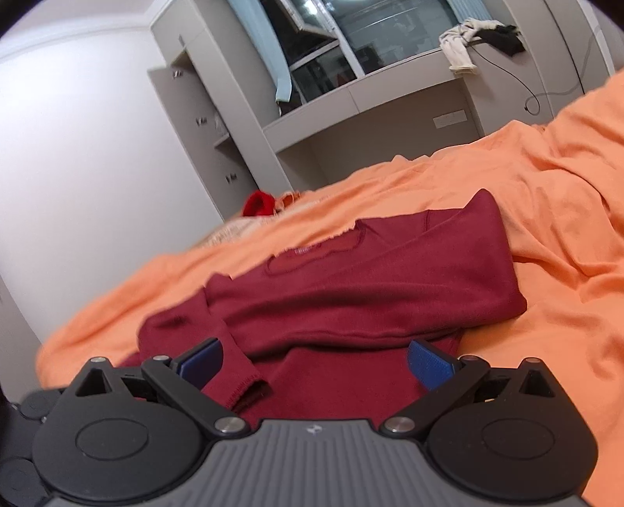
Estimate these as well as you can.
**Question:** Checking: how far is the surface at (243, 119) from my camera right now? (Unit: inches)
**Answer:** 73.2

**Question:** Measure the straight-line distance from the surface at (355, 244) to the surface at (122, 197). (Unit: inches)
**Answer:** 72.4

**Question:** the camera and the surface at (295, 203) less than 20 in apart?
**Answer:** No.

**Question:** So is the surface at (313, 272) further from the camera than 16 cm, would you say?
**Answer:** Yes.

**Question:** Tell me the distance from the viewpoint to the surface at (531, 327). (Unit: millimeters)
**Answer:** 140

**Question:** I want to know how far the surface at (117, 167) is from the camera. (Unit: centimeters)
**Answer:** 151.7

